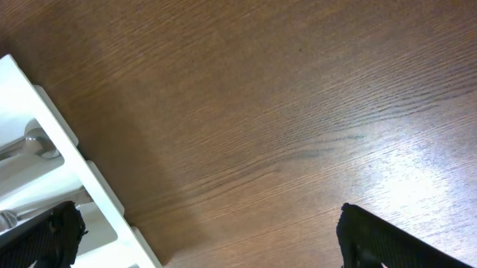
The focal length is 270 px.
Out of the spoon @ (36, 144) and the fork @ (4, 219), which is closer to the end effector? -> The spoon.
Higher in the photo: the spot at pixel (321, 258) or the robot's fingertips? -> The robot's fingertips.
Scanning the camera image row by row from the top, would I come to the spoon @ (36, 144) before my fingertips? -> Yes.
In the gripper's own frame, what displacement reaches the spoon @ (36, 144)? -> Left: 0.206 m, down: 0.091 m and forward: 0.204 m.
